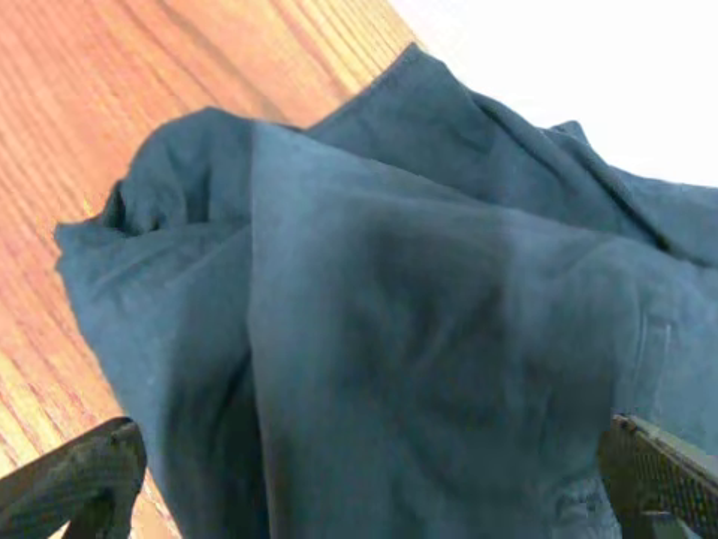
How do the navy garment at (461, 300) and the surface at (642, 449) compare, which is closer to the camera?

surface at (642, 449)

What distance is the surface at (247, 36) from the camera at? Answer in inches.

10.6

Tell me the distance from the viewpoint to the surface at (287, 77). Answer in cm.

26.8

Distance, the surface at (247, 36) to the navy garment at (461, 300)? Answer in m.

0.185

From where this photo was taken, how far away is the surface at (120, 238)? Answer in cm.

21.1

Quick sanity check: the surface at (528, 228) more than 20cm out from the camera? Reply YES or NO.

YES

